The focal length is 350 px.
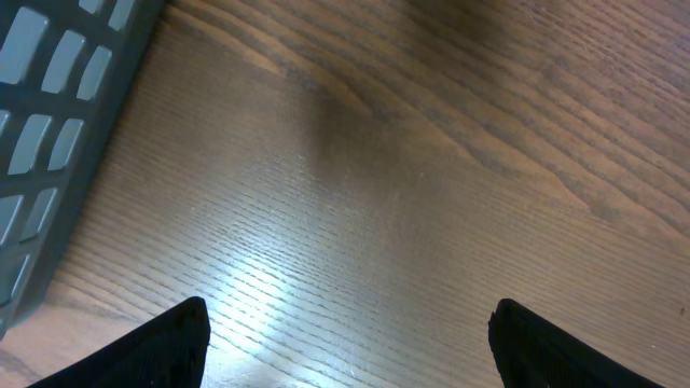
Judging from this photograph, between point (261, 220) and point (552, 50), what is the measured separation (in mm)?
219

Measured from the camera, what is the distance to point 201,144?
22.0cm

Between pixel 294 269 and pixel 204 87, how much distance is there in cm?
12.9

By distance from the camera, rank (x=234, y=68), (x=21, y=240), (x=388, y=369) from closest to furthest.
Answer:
(x=21, y=240)
(x=234, y=68)
(x=388, y=369)

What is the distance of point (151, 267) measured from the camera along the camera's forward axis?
0.225 m

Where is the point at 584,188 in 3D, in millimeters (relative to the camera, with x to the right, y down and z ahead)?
(160, -4, 234)

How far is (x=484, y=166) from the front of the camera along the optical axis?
9.05 inches

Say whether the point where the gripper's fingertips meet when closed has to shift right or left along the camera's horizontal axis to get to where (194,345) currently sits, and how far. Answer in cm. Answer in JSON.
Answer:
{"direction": "left", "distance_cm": 3.8}

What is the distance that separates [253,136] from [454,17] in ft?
0.485

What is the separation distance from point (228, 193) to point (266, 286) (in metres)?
0.065

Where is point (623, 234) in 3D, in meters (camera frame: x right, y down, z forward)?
(0.190, 0.027, 0.239)

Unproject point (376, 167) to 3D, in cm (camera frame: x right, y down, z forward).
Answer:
(1.9, -1.7, 22.6)

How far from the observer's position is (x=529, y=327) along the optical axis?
77 mm

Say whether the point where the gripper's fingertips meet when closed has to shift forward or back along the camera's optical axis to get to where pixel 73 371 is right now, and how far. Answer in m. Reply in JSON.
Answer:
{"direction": "back", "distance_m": 0.038}

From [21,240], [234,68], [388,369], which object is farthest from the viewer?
[388,369]

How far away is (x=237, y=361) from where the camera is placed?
0.233 metres

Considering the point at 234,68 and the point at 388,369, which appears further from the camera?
the point at 388,369

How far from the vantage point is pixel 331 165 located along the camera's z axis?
0.738 ft

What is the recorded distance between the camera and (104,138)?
0.683 ft

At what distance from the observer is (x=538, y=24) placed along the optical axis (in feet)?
0.735

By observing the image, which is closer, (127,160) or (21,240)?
(21,240)

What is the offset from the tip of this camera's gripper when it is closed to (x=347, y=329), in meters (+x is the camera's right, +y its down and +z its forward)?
(0.001, 0.057, 0.139)

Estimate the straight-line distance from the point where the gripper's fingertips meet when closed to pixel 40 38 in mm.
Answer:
144

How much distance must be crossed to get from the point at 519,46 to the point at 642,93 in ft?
0.296

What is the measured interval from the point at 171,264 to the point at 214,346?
0.061 meters

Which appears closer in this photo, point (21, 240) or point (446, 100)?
point (21, 240)

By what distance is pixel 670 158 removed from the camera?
23.6cm
